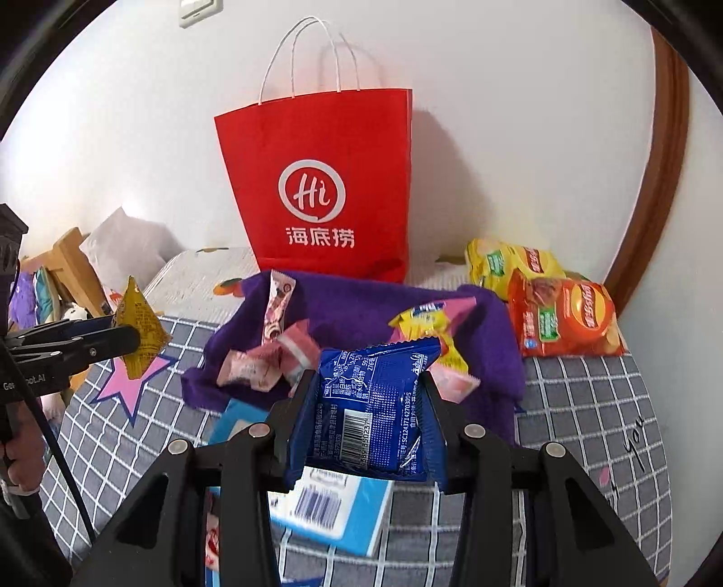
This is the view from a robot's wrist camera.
Between the red bag at (316, 180) and the blue packet at (371, 406), the one more in the foreground is the blue packet.
Comparing the point at (276, 463) and the point at (202, 302), the smaller distance from the camera belongs to the point at (276, 463).
Comparing how far the point at (292, 243) and the point at (508, 235) are from the camera, the nearer is the point at (292, 243).
The distance from the camera to the point at (420, 270) comes out to 44.4 centimetres.
Relative to the camera, the point at (358, 234) sits at a depth of 33.9 centimetres.
